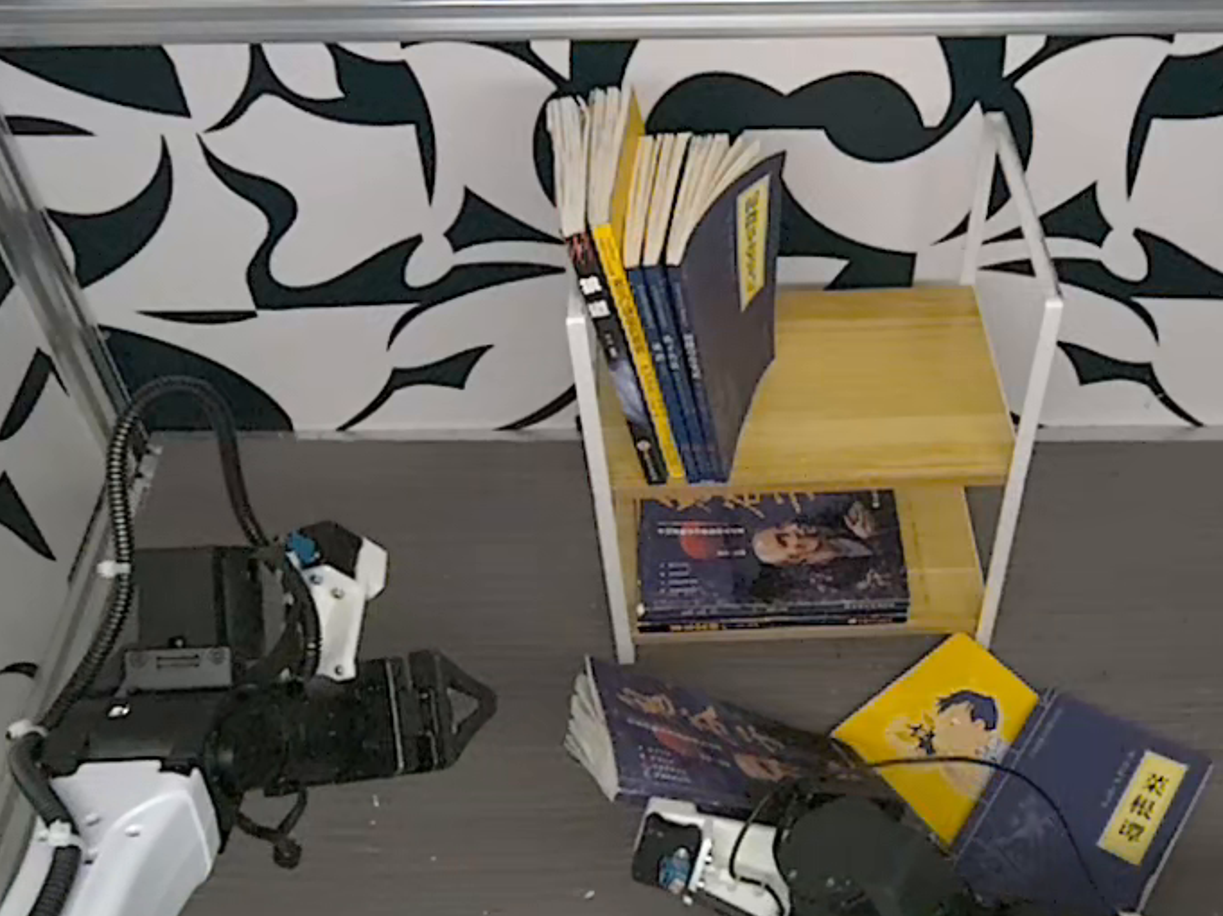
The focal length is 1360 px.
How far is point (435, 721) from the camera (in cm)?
75.8
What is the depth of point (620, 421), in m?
0.877
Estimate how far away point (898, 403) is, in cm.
98.9
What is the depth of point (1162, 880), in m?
0.939
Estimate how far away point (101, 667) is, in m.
0.652
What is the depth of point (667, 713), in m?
0.898
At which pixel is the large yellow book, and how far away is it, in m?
(616, 230), 0.789 m
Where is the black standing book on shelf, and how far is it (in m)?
(579, 187), 0.792 m
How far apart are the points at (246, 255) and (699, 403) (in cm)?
49.6
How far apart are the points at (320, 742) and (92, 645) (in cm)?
12.7
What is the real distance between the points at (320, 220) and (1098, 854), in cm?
78.4
